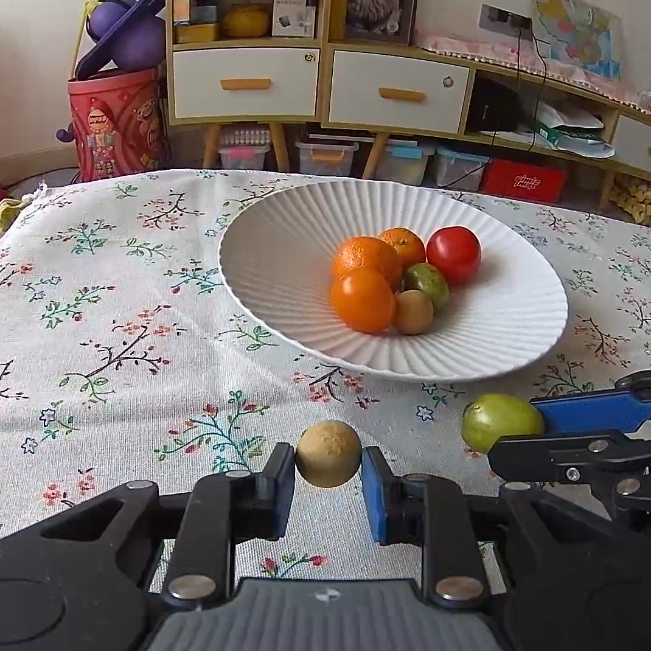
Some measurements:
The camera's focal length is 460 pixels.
**Question:** Does the red tomato-like fruit at pixel x=454, y=249 stay within the width that fits between gripper fingers opened to 3 inches? Write 1 for yes and 0 for no.
**Answer:** 1

**Question:** Across the image, toward the red bin at pixel x=115, y=114, which way does the white ribbed bowl at pixel x=501, y=320 need to go? Left or right?
**Answer:** Left

**Question:** Is the orange tomato at pixel x=362, y=299 narrow enough to fit between the fingers when they open to 2.2 inches? Write 1 for yes and 0 for no.
**Answer:** 1

**Question:** How far should the red bin at pixel x=115, y=114 move left/right, up/down and forward/back, in the camera's frame, to reach where the orange tomato at pixel x=362, y=299 is? Use inches. Roughly is fine.
**Answer:** 22 inches right, 23 inches down and 28 inches back

**Question:** Suppose the white ribbed bowl at pixel x=501, y=320 doesn't move. Would the red bin at pixel x=115, y=114 have to travel farther from the camera or closer to the camera to reach it?
**Answer:** Closer

**Question:** Given that the red bin at pixel x=115, y=114 won't move, must the red tomato-like fruit at pixel x=454, y=249 go left or right to reach it?
**Answer:** Left

**Question:** Relative to the photo, should the red bin at pixel x=115, y=114 be pushed down or up so it arrives at the white ribbed bowl at pixel x=501, y=320?
**Answer:** Down

